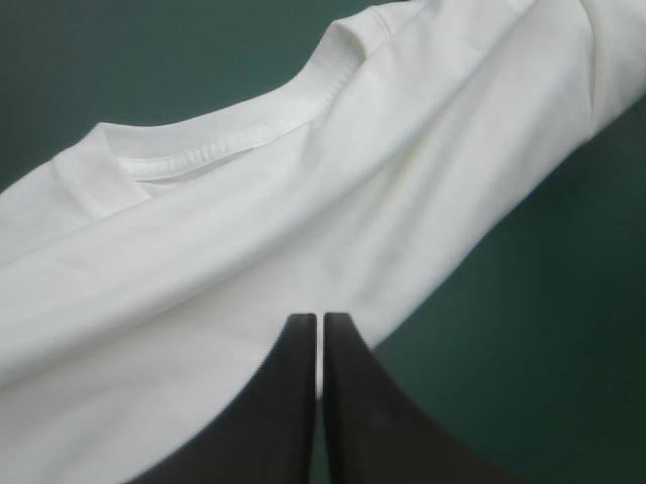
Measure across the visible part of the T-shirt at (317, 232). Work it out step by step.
True size ≈ 14.1 cm
Edges: (245, 99), (377, 342)
Apparent size = √((377 - 245)² + (342 - 99)²) = 277 px
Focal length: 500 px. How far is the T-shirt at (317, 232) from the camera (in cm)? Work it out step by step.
Depth = focal length × true size / apparent size = 500 × 14.1 / 277 = 25.5 cm
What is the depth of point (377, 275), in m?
0.254
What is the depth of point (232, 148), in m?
0.251
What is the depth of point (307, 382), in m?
0.086
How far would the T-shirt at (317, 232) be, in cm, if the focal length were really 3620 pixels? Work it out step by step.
Depth = focal length × true size / apparent size = 3620 × 14.1 / 277 = 184.3 cm
